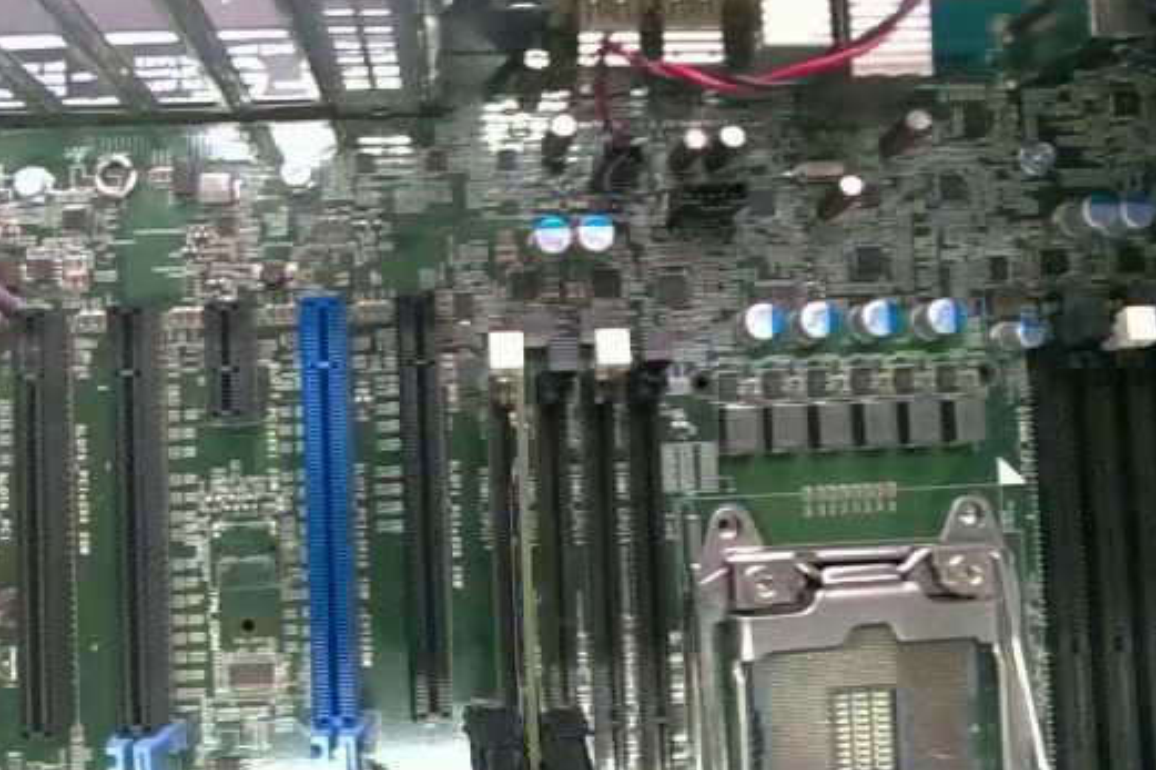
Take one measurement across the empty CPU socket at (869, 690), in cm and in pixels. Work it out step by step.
True size ≈ 7.5 cm
Edges: (697, 695), (1027, 686)
Apparent size = √((1027 - 697)² + (695 - 686)²) = 330 px
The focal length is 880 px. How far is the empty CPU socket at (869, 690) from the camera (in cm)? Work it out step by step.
Depth = focal length × true size / apparent size = 880 × 7.5 / 330 = 20.0 cm
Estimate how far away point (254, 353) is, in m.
0.192
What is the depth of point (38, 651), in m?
0.185
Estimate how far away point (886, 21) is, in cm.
16.8
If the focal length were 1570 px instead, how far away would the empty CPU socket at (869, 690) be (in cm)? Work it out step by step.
Depth = focal length × true size / apparent size = 1570 × 7.5 / 330 = 35.7 cm
